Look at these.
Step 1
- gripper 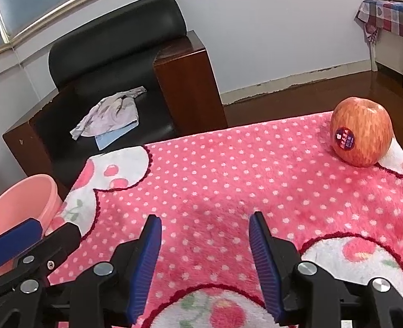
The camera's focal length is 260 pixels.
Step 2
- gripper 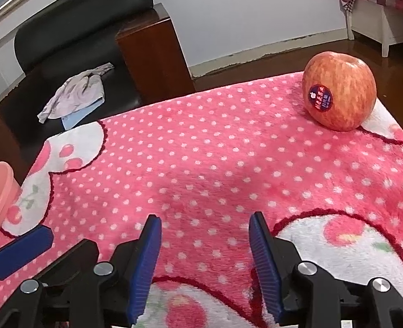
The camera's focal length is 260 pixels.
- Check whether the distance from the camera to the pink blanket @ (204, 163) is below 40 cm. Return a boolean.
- True
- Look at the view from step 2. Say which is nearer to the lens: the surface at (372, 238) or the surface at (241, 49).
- The surface at (372, 238).
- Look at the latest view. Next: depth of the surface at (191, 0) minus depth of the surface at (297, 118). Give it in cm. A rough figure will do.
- Roughly 99 cm.
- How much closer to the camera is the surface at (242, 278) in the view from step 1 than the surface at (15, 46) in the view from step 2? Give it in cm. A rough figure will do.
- 82 cm.
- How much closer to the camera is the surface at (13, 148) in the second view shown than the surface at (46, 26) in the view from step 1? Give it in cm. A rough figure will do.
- 40 cm.
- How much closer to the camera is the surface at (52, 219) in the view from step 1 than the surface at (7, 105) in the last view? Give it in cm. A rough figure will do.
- 45 cm.
